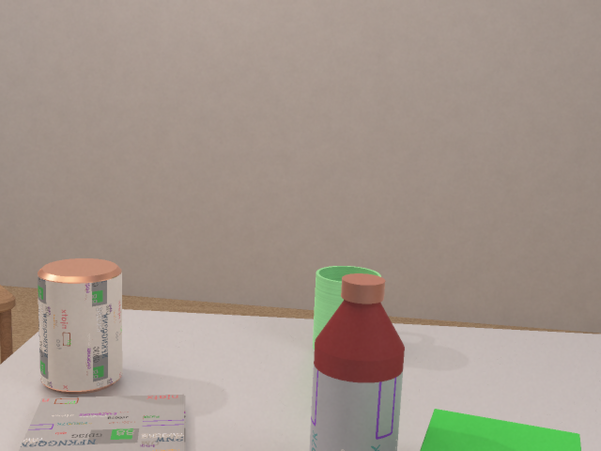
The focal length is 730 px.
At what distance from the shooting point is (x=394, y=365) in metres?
0.497

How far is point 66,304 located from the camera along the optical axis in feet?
2.121

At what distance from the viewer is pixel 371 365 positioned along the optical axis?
488 mm

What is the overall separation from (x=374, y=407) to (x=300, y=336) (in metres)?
0.347

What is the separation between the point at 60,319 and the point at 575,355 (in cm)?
54.7

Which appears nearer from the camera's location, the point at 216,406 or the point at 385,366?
the point at 385,366

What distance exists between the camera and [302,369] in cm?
74.4

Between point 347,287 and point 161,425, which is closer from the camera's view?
point 347,287

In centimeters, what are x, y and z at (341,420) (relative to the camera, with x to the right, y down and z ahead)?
(2.8, 13.2, 49.8)

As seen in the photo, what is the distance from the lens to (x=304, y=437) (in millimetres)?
605

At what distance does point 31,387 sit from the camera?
0.678 meters

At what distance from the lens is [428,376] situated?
741mm

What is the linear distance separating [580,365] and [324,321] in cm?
28.0

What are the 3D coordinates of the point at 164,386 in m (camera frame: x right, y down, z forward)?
(-0.127, 0.151, 0.691)

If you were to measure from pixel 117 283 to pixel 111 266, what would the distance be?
0.021 meters

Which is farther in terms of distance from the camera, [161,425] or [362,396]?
[161,425]

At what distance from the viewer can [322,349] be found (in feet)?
1.645
